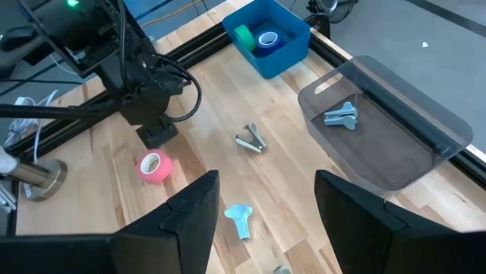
Question: Say someone nudges the tape roll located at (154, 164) straight toward the middle of the picture. Would it slide left or right?
Answer: Right.

Question: If we cropped this photo down to only its left half, would the tape roll still be in it?
Answer: Yes.

